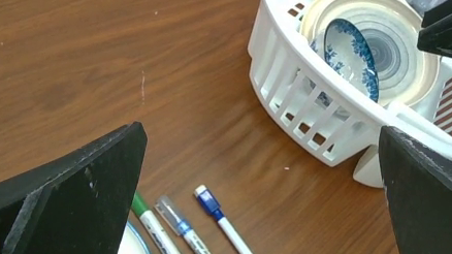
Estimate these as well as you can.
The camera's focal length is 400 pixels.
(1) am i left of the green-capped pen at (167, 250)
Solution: Nope
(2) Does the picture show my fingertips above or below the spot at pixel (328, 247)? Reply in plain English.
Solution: In the picture, the fingertips are above the spot at pixel (328, 247).
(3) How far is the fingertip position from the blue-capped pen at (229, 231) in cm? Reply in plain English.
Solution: The fingertips are 29.3 centimetres from the blue-capped pen at (229, 231).
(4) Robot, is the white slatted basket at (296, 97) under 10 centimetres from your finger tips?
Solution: Nope
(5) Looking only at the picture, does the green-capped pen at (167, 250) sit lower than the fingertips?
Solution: Yep.
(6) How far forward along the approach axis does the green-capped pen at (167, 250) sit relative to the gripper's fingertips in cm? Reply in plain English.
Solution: Close to 4.3 centimetres.
